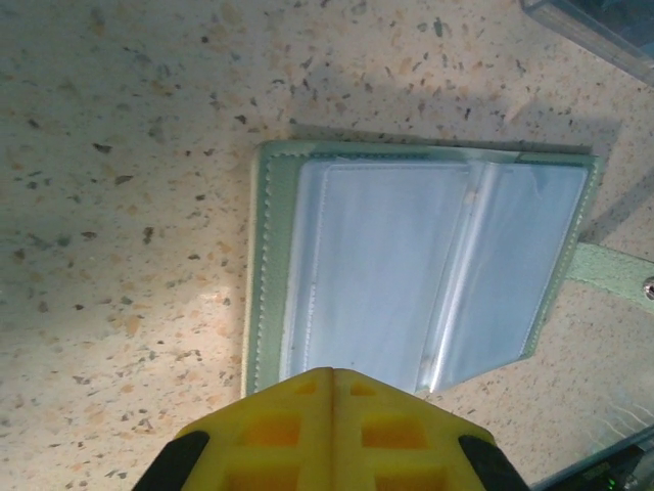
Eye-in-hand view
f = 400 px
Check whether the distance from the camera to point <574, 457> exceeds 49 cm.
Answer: nope
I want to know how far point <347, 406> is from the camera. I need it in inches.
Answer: 2.8 in
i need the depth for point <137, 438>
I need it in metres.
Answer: 0.114 m
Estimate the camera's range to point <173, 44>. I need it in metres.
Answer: 0.083 m
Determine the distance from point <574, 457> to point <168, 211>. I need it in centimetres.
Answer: 39.5 cm
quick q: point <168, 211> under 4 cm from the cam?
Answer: nope
